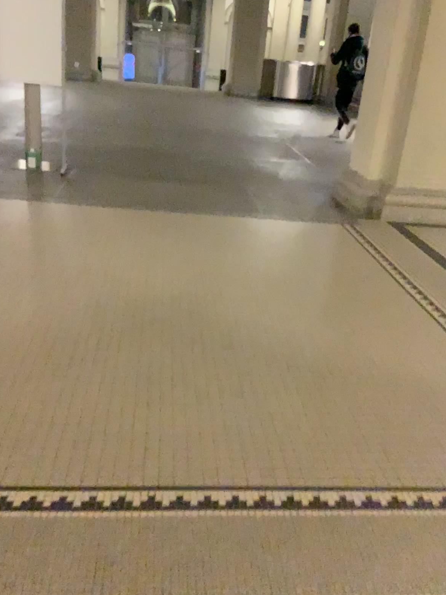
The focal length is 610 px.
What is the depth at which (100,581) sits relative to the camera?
146cm

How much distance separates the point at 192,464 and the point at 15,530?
54 centimetres

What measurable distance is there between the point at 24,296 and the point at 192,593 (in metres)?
1.85

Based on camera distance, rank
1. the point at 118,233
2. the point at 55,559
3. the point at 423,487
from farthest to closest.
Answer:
the point at 118,233 → the point at 423,487 → the point at 55,559

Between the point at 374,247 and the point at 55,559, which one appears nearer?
the point at 55,559

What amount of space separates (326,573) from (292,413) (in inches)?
28.5

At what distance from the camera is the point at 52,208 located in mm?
4362

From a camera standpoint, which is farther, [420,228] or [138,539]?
[420,228]

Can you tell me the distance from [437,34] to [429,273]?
2031 millimetres

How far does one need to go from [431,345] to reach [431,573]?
4.77 feet

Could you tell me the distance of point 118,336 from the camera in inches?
104

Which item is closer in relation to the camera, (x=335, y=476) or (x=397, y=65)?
(x=335, y=476)

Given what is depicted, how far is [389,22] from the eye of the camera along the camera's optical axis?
4793 millimetres

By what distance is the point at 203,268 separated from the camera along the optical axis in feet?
11.5

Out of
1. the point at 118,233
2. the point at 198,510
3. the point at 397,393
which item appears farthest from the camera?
the point at 118,233

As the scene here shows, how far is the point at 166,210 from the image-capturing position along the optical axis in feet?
15.0

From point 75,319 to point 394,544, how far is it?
1675mm

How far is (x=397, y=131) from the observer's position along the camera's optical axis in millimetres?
4928

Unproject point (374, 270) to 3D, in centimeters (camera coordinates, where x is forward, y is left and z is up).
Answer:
(381, -95, 17)

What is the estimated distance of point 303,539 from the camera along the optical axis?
165 cm

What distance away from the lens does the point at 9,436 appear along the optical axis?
194 centimetres

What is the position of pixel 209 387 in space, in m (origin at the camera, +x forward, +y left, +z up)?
(2.33, 0.05, -0.34)

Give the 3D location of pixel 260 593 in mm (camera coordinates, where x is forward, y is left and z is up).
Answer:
(1466, -90, -703)
